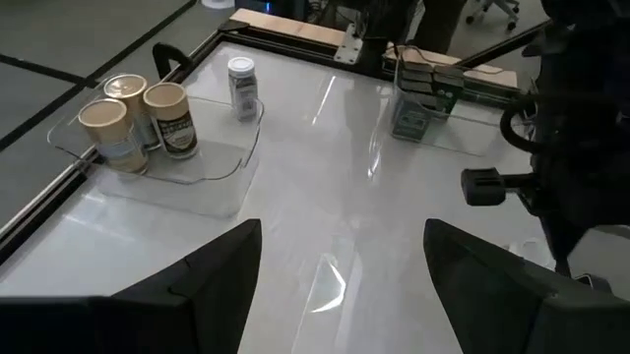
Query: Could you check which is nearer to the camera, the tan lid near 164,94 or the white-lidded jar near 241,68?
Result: The tan lid.
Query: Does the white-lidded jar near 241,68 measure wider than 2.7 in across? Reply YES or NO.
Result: NO.
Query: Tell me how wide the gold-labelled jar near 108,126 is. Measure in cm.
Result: About 5 cm.
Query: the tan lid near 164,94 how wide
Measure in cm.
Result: About 6 cm.
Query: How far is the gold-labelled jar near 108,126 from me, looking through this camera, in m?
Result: About 0.42 m.
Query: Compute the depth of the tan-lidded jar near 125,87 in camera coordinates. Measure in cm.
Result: About 46 cm.
